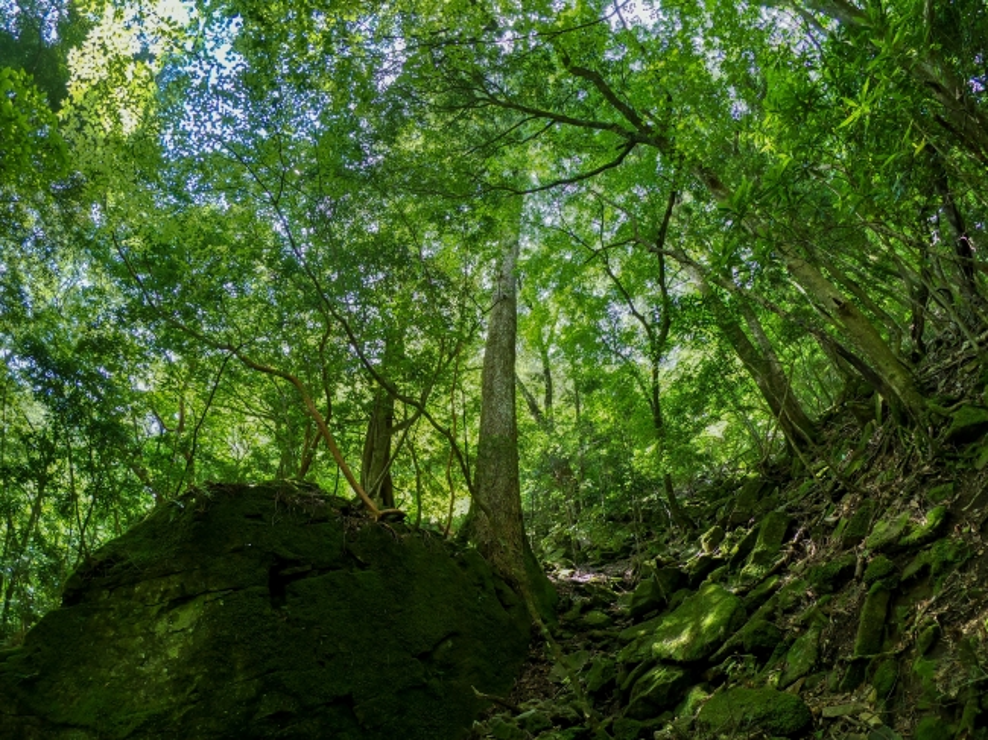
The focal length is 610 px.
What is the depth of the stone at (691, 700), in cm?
437.9
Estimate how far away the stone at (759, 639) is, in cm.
449.6
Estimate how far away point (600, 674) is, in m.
5.398
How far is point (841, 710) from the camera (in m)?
3.400
